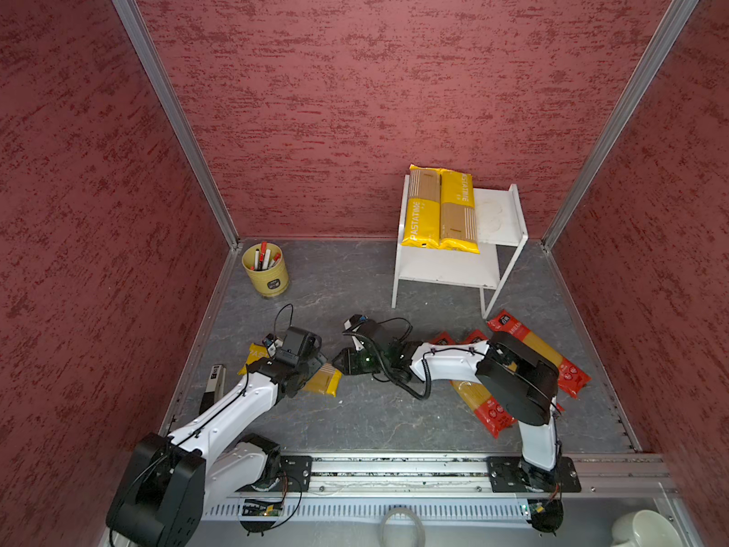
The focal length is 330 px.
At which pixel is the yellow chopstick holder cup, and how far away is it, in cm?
(264, 264), 102.1 cm
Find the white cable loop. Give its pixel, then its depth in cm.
(404, 510), 71.6 cm
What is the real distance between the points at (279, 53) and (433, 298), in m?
0.791
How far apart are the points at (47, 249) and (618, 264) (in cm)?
128.0
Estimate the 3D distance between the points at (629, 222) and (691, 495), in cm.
63.4
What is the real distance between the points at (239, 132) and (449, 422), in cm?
97.3
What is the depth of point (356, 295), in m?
1.078
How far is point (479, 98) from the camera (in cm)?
86.3
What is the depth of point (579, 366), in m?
0.928
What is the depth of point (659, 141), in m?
0.789
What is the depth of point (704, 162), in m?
0.680
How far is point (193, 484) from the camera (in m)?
0.407
